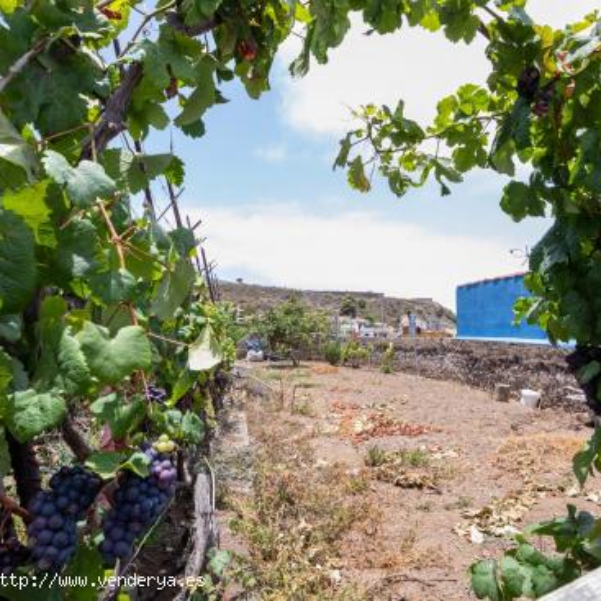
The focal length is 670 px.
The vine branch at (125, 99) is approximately 2.5 cm in width.
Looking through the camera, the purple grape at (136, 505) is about 92.6 cm away.
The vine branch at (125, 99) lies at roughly 90.8 cm from the camera.
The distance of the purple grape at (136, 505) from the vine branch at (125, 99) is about 55.7 cm.
